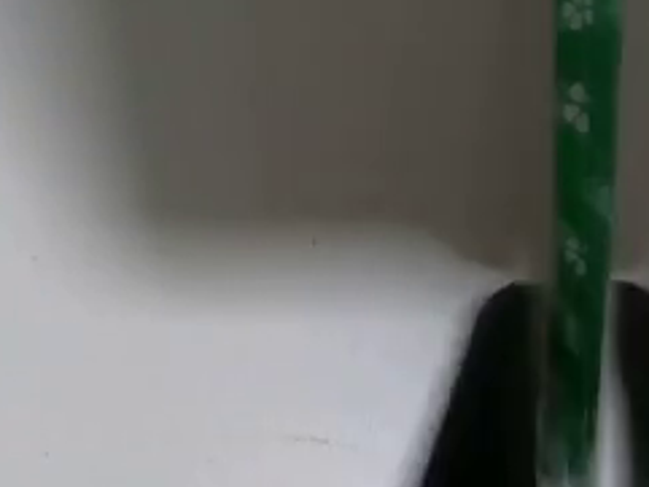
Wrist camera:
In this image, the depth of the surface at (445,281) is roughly 14.6 centimetres.
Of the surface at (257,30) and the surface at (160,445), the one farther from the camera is the surface at (160,445).
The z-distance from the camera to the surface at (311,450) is 16.4 centimetres.
